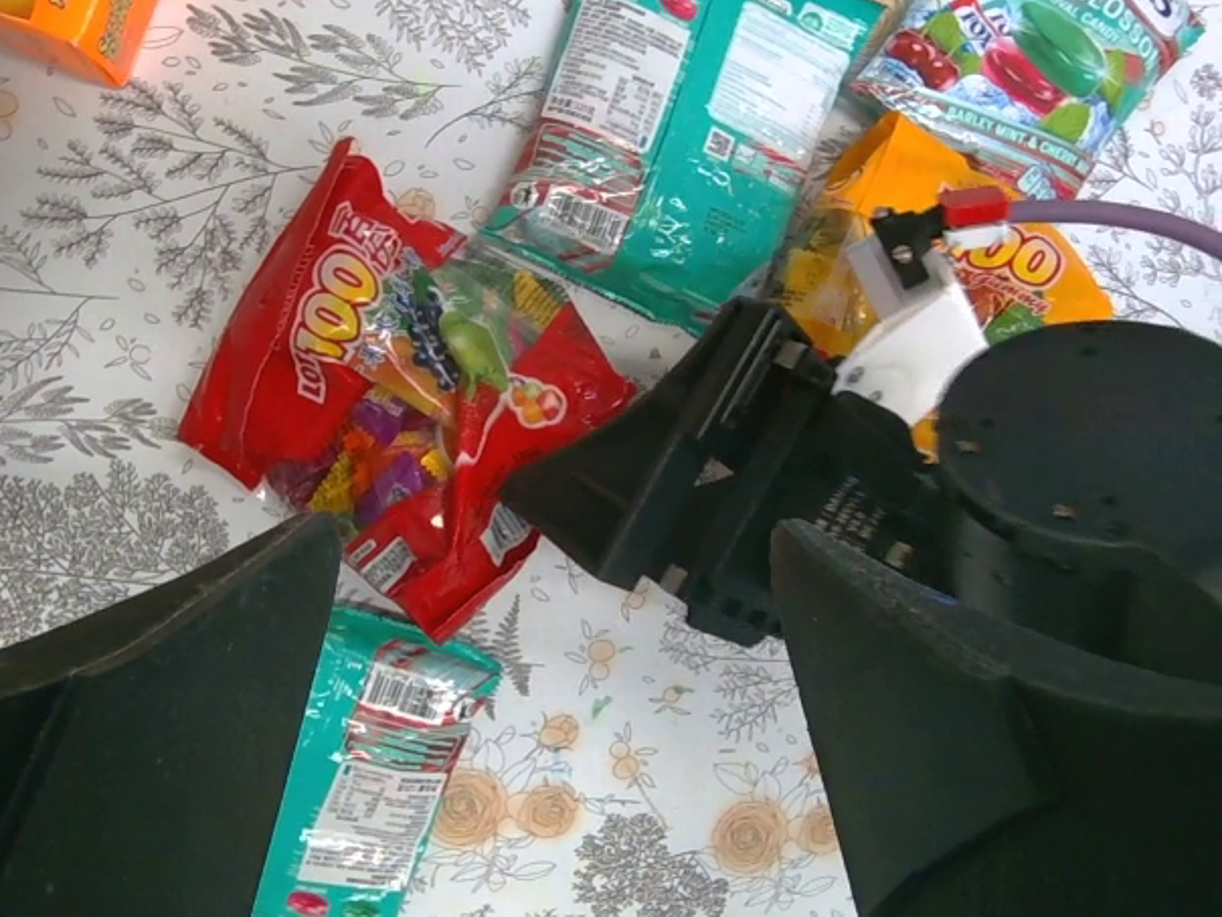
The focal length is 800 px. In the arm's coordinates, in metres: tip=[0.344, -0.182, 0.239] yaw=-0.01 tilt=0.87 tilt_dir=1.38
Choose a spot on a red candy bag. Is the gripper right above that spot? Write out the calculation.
Red candy bag: at (383, 379)
Where the gripper would land: (455, 462)
Gap right in the image ≈ -0.031 m
Gap up in the image ≈ 0.035 m
Image right, in the arm's axes = (cos(yaw), sin(yaw)) = (cos(-0.01), sin(-0.01)) = (1.000, -0.010)
Image up, in the arm's axes = (-sin(yaw), cos(yaw)) = (0.010, 1.000)
Move = gap right · image right + gap up · image up = -0.031 · (1.000, -0.010) + 0.035 · (0.010, 1.000) = (-0.031, 0.035) m
Goal = tip + move = (0.344, -0.182) + (-0.031, 0.035) = (0.313, -0.147) m
Distance to move = √((-0.031)² + 0.035²) = 0.047 m
Lined up (within 0.02 m)? 0.047 ≥ 0.02, so no
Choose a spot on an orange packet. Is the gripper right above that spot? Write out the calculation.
Orange packet: at (1026, 284)
Where the gripper would land: (455, 462)
Gap right in the image ≈ 0.235 m
Gap up in the image ≈ 0.079 m
Image right, in the arm's axes = (cos(yaw), sin(yaw)) = (cos(-0.01), sin(-0.01)) = (1.000, -0.010)
Image up, in the arm's axes = (-sin(yaw), cos(yaw)) = (0.010, 1.000)
Move = gap right · image right + gap up · image up = 0.235 · (1.000, -0.010) + 0.079 · (0.010, 1.000) = (0.236, 0.077) m
Goal = tip + move = (0.344, -0.182) + (0.236, 0.077) = (0.580, -0.105) m
Distance to move = √(0.236² + 0.077²) = 0.248 m
Lined up (within 0.02 m)? 0.248 ≥ 0.02, so no
